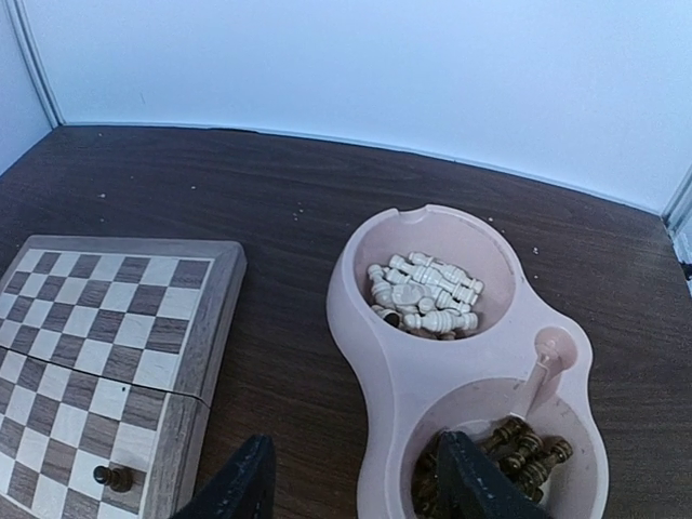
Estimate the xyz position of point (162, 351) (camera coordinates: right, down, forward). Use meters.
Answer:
(-0.138, 0.070, 0.238)

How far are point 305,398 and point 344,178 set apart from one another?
0.25m

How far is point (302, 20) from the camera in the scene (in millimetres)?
388

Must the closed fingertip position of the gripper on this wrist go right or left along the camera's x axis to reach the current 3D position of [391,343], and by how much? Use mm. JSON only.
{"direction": "right", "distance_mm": 23}

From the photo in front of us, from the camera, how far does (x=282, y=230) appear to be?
35.6 centimetres

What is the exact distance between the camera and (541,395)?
210mm

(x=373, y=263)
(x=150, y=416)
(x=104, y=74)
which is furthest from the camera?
(x=104, y=74)

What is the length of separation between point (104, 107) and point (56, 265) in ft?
1.43

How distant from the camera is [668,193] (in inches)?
15.30

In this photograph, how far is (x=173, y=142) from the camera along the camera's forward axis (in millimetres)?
484

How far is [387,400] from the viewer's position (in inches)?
8.07

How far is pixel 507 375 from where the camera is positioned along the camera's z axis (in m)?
0.20

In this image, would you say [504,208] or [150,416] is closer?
[150,416]

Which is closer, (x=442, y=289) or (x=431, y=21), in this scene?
(x=442, y=289)

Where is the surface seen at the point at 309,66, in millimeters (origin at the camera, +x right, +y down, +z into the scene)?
(-54, -247, 432)

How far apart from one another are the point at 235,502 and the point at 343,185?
1.202 ft

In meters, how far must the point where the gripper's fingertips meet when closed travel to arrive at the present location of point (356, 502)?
0.15

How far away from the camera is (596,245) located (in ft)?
1.14

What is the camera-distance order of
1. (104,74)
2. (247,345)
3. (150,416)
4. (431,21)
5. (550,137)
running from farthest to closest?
(104,74), (550,137), (431,21), (247,345), (150,416)

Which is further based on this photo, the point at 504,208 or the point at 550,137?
the point at 550,137

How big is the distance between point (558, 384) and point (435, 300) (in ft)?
0.38

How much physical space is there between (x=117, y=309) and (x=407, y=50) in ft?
1.34

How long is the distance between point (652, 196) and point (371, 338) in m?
0.48

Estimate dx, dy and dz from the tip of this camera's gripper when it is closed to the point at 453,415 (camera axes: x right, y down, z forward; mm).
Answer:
(63, 45, 118)

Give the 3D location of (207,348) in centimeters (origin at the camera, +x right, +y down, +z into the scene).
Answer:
(-10.3, 6.6, 24.2)

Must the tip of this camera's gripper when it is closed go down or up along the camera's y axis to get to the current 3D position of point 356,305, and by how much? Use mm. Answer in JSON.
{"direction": "up", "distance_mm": 22}

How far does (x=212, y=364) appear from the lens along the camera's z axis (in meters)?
0.24
